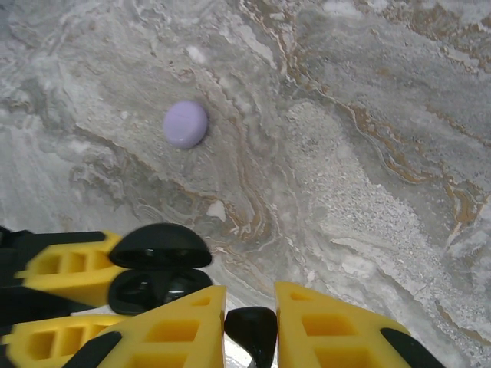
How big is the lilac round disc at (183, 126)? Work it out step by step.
Physical span ~ 4.8 cm
Opposite edges: (175, 145), (196, 102)
Span in pixels = sqrt((196 - 175)**2 + (145 - 102)**2) = 48 px
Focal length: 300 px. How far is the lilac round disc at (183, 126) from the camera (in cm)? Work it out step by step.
Distance = focal length * physical span / span in pixels = 300 * 4.8 / 48 = 30.0 cm
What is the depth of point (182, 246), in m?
0.134
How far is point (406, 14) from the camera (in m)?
0.250
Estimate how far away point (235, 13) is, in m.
0.323
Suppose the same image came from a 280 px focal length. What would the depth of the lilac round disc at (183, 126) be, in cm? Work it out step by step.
Distance = focal length * physical span / span in pixels = 280 * 4.8 / 48 = 28.0 cm
